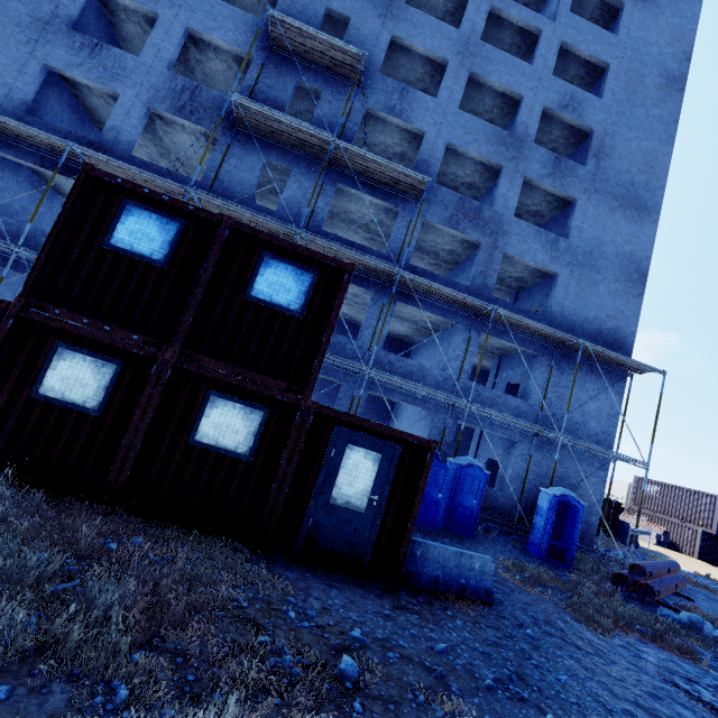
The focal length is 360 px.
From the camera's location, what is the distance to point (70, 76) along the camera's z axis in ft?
46.5

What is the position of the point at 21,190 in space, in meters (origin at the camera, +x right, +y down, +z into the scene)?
(-14.26, -7.14, 15.19)

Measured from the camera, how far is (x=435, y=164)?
16234 millimetres

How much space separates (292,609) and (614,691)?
4.83 metres

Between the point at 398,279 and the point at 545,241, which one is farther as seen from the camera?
the point at 545,241

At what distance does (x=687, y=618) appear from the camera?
962 cm

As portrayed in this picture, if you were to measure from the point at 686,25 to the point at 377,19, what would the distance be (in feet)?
57.9

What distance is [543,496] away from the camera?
12.9 m

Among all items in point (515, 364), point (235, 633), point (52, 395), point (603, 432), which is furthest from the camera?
point (515, 364)

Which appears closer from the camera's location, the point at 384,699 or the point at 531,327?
the point at 384,699

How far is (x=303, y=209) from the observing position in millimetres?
14969

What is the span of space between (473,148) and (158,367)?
1698cm

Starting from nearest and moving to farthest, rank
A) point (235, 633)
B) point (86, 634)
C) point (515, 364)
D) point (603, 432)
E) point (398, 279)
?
point (86, 634) → point (235, 633) → point (398, 279) → point (603, 432) → point (515, 364)

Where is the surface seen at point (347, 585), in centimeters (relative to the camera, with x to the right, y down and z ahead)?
(-19, 363, 577)

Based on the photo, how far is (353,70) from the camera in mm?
15203

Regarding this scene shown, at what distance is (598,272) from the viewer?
17062 millimetres

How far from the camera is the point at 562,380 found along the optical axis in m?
16.1

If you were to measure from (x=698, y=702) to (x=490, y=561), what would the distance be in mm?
3417

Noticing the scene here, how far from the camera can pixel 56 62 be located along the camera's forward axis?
45.7 ft

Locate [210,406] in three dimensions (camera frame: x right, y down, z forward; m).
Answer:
(-2.49, 0.80, 6.02)

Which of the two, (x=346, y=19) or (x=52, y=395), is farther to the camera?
(x=346, y=19)

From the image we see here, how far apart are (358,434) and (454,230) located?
12.7 meters

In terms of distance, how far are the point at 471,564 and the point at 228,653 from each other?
5003mm
